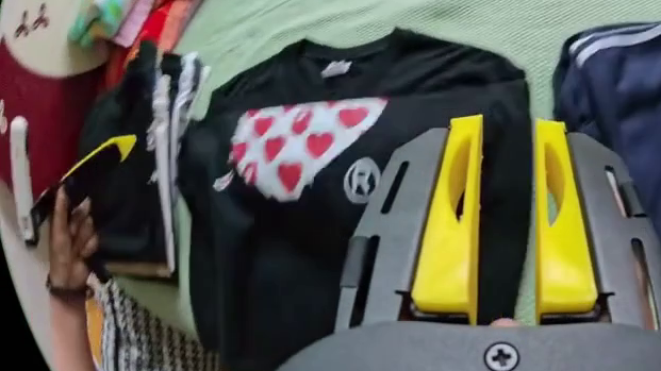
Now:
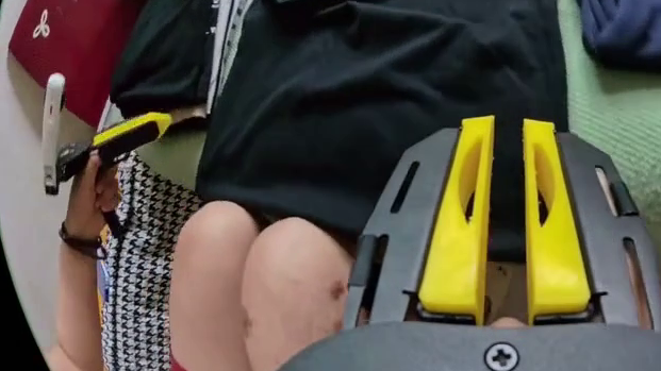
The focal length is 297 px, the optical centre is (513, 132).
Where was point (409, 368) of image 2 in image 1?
on the gripper
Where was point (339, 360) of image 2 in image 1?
on the gripper
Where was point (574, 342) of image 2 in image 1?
on the gripper
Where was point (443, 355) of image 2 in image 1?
on the gripper
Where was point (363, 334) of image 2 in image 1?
on the gripper
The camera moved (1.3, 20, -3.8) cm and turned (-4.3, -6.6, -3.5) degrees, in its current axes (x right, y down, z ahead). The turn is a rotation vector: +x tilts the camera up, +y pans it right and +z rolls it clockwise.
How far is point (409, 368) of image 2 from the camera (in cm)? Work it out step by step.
Same point in image 1: it moves with the camera, so can't triangulate
Estimated depth ≈ 4.2 cm
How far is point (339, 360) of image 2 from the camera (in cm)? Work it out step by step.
Same point in image 1: it moves with the camera, so can't triangulate
Estimated depth ≈ 4.1 cm
